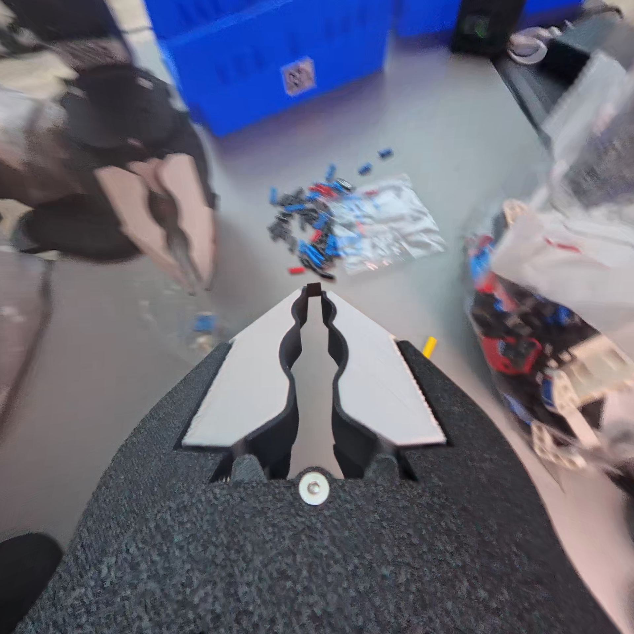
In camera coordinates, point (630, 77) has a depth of 10.3cm.
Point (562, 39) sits 31.6cm from the camera.
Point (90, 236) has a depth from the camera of 30.1cm.
